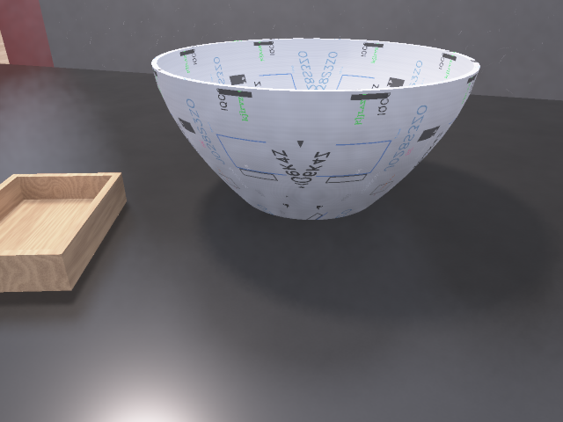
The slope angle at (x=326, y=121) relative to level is 74°.
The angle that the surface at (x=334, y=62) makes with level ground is 73°.
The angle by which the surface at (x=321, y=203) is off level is 53°.
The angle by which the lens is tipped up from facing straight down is 62°.
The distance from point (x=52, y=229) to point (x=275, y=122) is 5.3 in.
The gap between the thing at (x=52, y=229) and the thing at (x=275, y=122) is 1.8 in.
